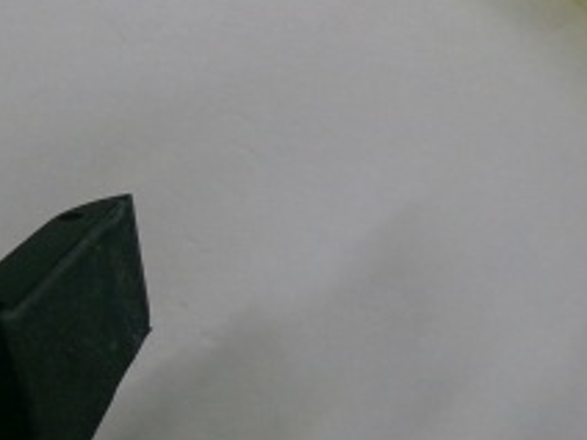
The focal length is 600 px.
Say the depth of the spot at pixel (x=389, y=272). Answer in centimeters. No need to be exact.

15

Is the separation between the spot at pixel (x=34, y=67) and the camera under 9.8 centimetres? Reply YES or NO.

NO

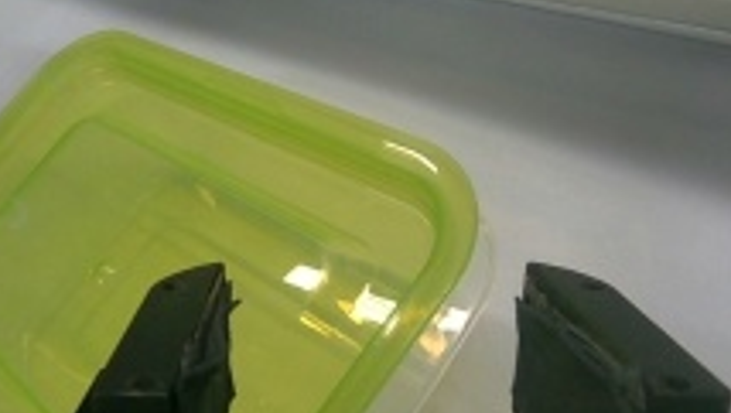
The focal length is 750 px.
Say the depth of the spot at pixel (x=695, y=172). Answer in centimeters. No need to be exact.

18

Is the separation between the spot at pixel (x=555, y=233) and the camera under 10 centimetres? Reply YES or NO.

NO

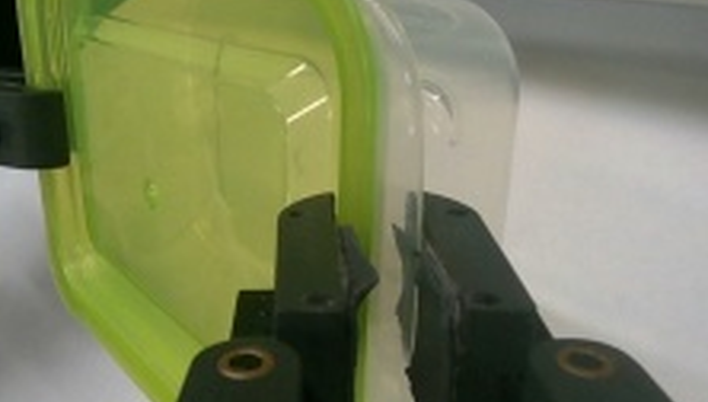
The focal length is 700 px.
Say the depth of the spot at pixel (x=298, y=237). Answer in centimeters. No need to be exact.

9

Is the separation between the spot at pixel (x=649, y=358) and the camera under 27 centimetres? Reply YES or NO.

YES

